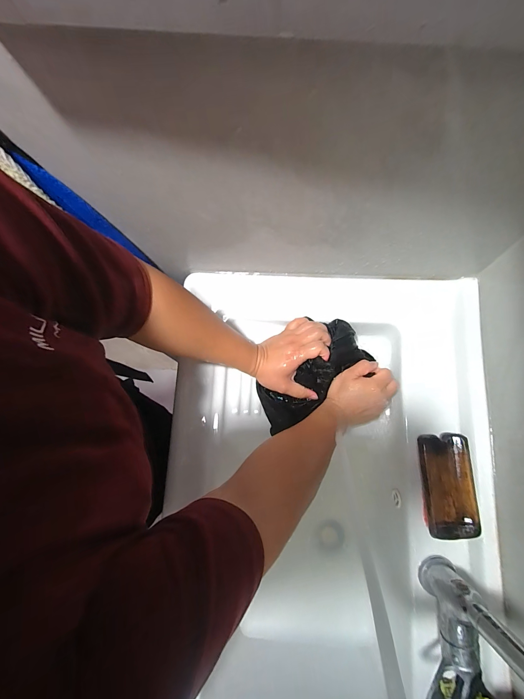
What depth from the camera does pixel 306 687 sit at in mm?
379

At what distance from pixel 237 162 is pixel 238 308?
229 mm

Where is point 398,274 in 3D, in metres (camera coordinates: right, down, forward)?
(0.221, -0.113, 0.470)

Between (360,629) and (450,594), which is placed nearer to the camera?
(450,594)

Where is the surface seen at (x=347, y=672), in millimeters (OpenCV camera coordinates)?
(132, 497, 392)

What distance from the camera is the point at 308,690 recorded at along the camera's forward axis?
37.5 cm

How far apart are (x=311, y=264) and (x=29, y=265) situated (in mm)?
351

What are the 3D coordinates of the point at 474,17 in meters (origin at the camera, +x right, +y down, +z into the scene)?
(0.111, -0.168, 0.163)

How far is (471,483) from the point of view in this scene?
0.362 meters

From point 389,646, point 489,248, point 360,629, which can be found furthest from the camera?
point 360,629

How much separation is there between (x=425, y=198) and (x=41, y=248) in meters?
0.359

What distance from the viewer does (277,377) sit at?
0.443 m

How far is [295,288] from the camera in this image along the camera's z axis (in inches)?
19.46

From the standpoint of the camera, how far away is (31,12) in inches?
7.84

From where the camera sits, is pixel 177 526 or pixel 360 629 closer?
pixel 177 526

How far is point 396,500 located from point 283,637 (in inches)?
12.19

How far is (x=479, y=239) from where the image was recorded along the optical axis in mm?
383

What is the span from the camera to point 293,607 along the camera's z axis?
498 millimetres

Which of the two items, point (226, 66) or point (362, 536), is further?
point (362, 536)

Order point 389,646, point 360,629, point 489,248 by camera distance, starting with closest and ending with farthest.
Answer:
point 389,646, point 489,248, point 360,629

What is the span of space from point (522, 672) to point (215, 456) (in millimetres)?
387

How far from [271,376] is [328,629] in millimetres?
457

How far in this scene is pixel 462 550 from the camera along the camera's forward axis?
1.216 ft
